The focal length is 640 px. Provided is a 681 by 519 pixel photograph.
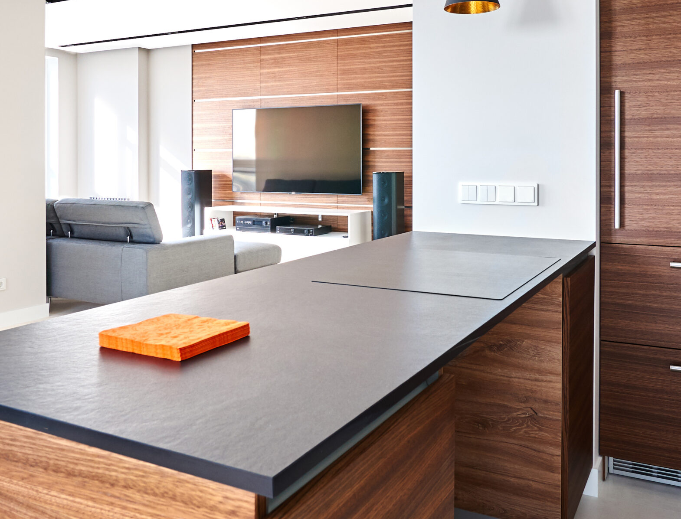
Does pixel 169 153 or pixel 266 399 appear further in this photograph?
pixel 169 153

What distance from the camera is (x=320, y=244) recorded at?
6.82 metres

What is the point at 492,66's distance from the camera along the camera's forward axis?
7.19 feet

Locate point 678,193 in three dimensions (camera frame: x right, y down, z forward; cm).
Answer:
(109, -21, 197)

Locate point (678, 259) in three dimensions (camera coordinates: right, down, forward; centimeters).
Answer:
(109, 0, 199)

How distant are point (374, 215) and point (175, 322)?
5207 mm

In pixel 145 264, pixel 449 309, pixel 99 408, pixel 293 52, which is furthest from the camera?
pixel 293 52

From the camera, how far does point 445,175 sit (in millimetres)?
2335

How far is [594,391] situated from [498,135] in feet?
3.11

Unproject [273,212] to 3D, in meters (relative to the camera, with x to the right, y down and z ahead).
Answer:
(-0.77, -0.56, 7.49)

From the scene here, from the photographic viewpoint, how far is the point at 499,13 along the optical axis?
7.07 feet

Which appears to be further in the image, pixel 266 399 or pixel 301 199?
pixel 301 199

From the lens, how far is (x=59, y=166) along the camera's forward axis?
316 inches

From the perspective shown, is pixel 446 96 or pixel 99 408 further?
pixel 446 96

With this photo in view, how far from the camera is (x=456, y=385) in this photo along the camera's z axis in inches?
69.1

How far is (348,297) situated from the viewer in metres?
1.30

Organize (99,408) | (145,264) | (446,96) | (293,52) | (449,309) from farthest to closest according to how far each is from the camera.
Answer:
(293,52) → (145,264) → (446,96) → (449,309) → (99,408)

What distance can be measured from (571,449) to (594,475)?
496 millimetres

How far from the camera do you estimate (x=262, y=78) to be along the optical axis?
731 centimetres

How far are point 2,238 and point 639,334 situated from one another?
163 inches

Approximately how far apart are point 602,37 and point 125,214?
11.1ft

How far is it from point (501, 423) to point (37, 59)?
434 cm

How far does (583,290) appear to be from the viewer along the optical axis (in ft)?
6.13
